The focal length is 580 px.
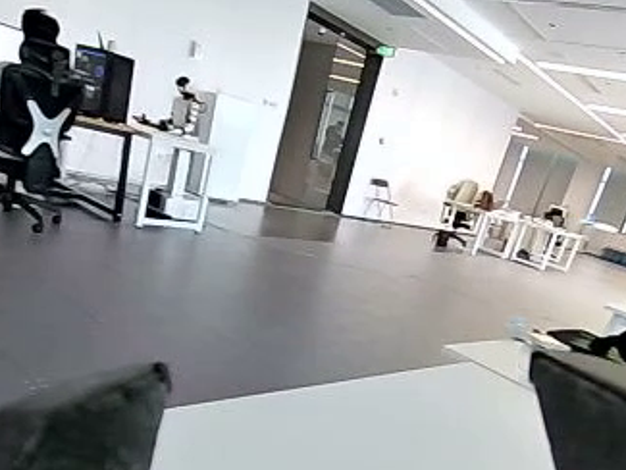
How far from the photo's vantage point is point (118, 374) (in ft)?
0.279

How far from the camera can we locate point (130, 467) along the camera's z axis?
8.1 centimetres

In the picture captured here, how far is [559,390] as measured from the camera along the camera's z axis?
0.274 feet

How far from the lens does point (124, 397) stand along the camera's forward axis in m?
0.082

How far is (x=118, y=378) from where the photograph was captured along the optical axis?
0.083 m

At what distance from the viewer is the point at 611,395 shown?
0.070 m
